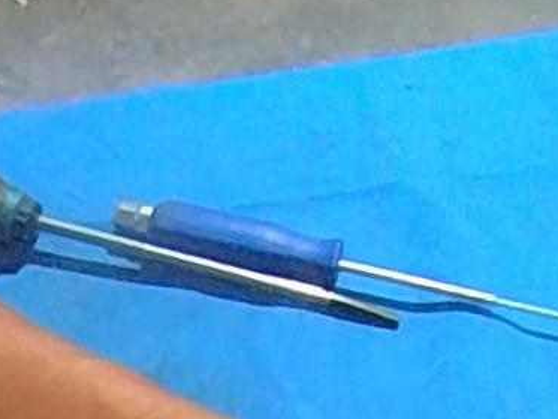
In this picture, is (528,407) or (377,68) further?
(377,68)

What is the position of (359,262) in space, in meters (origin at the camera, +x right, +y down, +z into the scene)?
(0.032, 0.021, 0.382)

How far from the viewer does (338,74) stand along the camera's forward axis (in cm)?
47.3

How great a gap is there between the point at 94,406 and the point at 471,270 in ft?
0.576

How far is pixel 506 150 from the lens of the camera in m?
0.435

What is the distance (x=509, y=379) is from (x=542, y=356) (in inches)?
0.69

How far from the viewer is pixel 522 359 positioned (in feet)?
1.194

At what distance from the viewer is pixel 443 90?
469mm

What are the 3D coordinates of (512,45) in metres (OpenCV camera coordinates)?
(0.124, -0.087, 0.504)

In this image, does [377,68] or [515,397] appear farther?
[377,68]

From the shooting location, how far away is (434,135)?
44.2 centimetres

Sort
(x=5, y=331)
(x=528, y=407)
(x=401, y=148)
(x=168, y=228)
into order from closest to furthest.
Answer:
(x=5, y=331), (x=528, y=407), (x=168, y=228), (x=401, y=148)

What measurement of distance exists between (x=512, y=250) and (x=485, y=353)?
5.2 cm

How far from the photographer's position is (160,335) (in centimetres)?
38.6

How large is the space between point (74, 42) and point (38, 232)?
3.723 feet

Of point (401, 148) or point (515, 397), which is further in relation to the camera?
point (401, 148)

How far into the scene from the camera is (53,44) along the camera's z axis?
4.796 ft

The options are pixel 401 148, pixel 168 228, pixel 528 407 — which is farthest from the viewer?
pixel 401 148

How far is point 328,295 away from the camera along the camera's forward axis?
0.379 meters

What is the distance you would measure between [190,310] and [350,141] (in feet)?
0.364

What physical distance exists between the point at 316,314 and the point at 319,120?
0.105 meters

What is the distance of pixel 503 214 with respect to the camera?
16.08 inches

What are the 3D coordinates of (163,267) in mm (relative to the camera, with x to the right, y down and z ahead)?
(-45, 23, 386)
